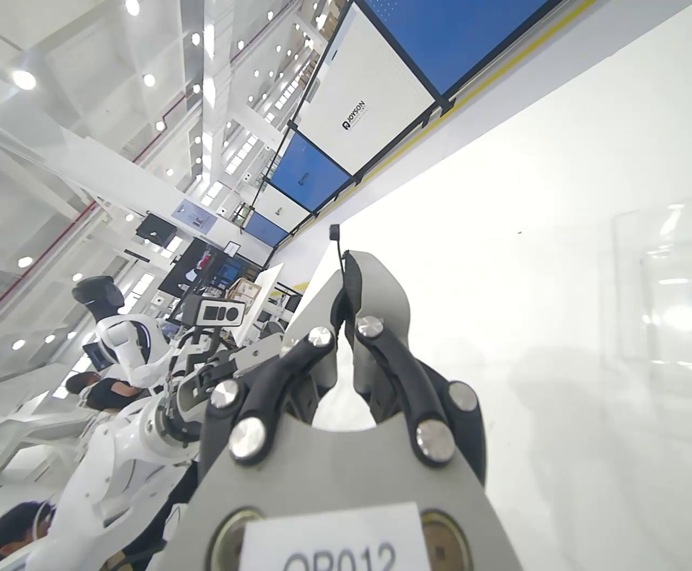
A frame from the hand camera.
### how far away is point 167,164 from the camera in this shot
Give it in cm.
526.0cm.

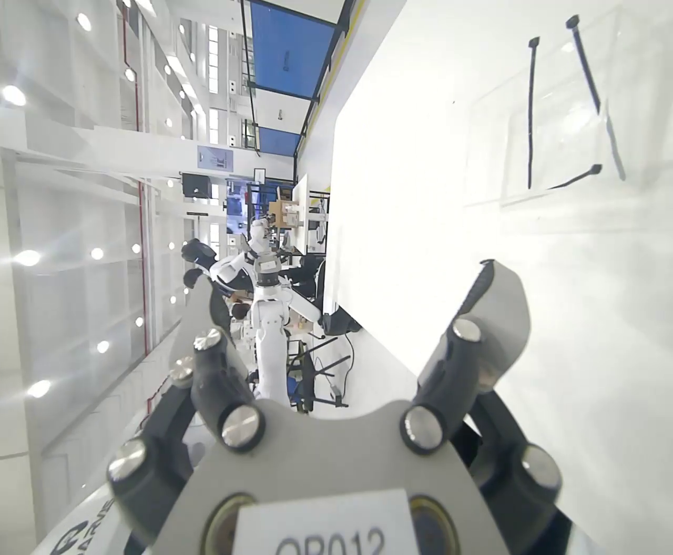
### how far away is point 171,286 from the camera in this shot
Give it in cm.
536.7cm.

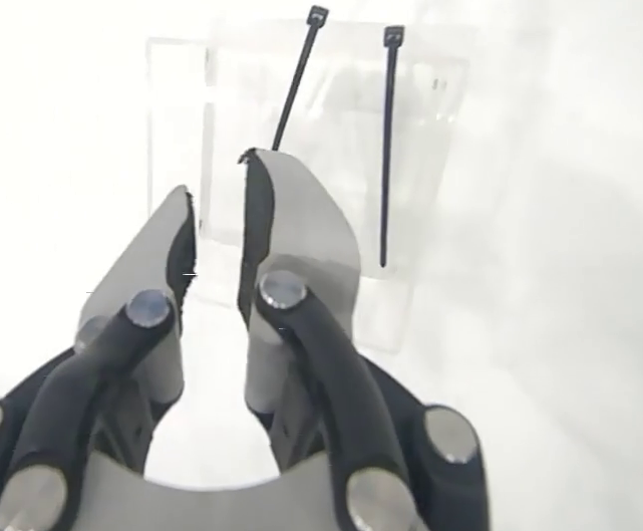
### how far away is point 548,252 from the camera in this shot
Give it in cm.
17.9cm.

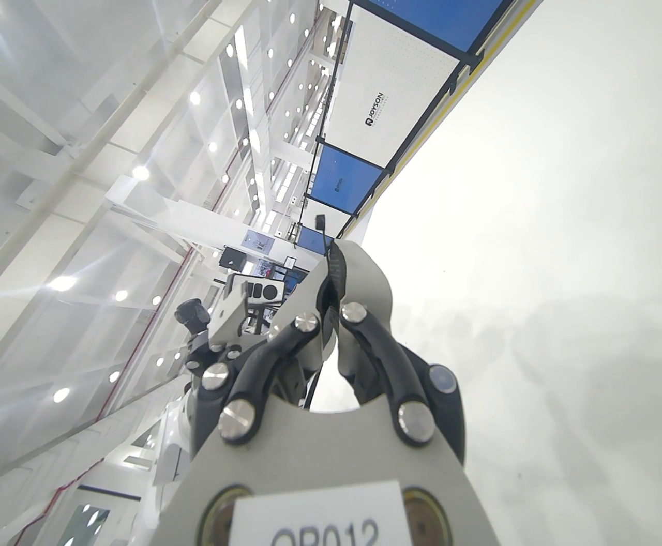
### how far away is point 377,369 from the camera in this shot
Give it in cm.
7.2cm.

